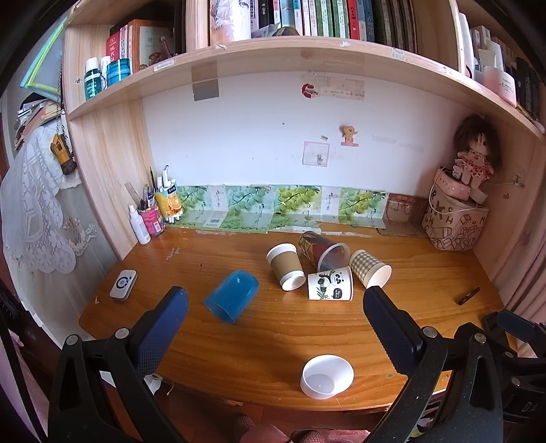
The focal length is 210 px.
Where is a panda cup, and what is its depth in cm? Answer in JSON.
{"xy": [330, 284], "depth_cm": 37.1}
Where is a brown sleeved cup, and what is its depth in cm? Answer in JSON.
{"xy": [285, 266], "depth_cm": 41.6}
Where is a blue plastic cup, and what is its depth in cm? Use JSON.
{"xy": [232, 295], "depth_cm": 36.5}
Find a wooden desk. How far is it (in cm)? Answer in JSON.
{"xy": [259, 337], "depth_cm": 34.4}
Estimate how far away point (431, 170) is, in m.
0.494
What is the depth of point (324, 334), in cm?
34.3
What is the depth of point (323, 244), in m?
0.434
